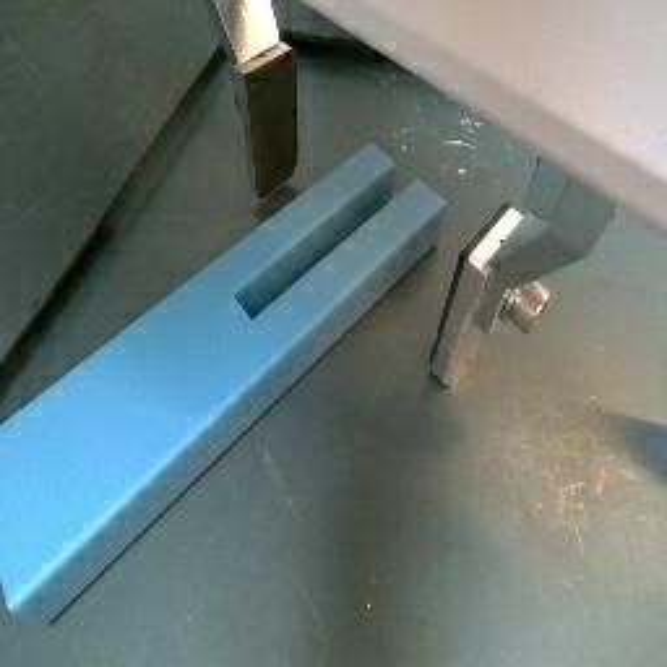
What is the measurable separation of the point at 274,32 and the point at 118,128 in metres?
0.072

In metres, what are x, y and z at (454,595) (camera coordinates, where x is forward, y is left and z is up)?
(0.101, -0.032, -0.049)

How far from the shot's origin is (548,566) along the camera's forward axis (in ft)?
0.340

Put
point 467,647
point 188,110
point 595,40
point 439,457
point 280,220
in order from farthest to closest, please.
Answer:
point 188,110 > point 280,220 > point 439,457 > point 467,647 > point 595,40

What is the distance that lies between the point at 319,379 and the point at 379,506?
35 millimetres

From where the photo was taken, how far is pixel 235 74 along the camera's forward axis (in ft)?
0.478

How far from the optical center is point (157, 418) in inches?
4.28

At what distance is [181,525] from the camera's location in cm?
11.0

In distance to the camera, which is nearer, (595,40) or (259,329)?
(595,40)

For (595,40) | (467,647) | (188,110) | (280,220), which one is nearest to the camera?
(595,40)

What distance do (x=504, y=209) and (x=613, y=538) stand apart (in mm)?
72

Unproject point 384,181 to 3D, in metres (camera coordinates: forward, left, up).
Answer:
(0.156, -0.022, 0.045)

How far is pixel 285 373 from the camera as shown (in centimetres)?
12.2

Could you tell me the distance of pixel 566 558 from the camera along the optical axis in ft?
0.342

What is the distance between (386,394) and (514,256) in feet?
0.161

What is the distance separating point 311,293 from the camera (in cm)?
12.7

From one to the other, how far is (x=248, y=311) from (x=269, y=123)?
0.196ft

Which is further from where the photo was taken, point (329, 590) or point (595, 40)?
point (329, 590)

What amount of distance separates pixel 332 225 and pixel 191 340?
0.058 meters

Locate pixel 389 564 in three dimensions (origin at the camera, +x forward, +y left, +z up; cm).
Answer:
(10.5, -1.7, -4.4)

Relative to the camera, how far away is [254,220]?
0.166 metres

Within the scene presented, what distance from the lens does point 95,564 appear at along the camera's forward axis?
0.101 m

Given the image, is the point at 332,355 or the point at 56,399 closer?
the point at 56,399
